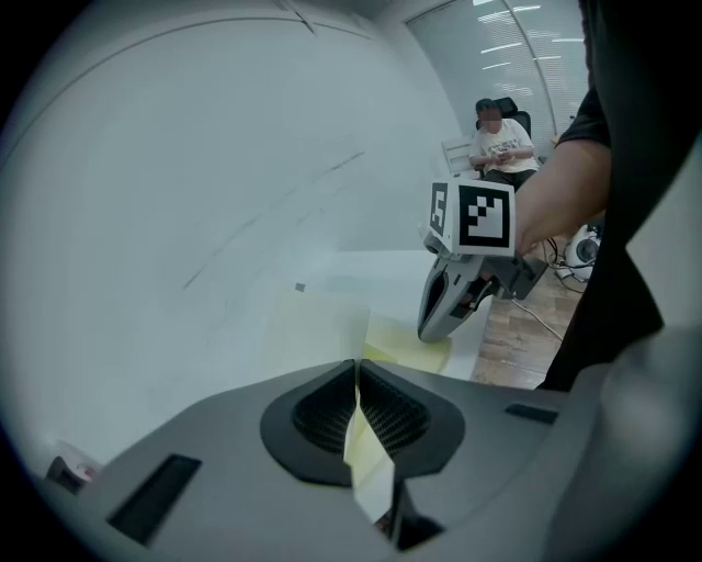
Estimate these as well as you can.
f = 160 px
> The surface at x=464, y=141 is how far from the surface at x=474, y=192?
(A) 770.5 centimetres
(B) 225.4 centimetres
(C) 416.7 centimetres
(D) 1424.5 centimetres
(B) 225.4 centimetres
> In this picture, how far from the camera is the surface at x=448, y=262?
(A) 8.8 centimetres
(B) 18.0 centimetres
(B) 18.0 centimetres
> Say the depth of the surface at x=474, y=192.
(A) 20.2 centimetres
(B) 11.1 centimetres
(B) 11.1 centimetres
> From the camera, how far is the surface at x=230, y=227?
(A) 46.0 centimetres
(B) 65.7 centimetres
(A) 46.0 centimetres
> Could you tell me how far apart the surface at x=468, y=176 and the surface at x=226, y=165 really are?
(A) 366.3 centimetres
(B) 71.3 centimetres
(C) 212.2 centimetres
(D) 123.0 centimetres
(C) 212.2 centimetres
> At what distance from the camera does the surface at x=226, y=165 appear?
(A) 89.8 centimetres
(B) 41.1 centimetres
(B) 41.1 centimetres
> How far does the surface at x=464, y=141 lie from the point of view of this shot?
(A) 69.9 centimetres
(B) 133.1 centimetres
(B) 133.1 centimetres
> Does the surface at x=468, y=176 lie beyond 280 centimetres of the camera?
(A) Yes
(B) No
(B) No
